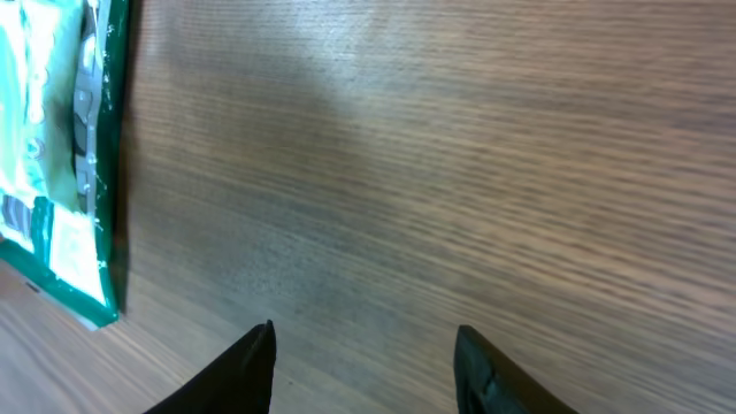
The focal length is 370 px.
how do i move the hand so it points straight at the teal packet, left/right and up/down

Just 16.2 cm to the left and 7.2 cm up.

Estimate the distance from the camera to the teal packet.

Looks like 19.7 cm.

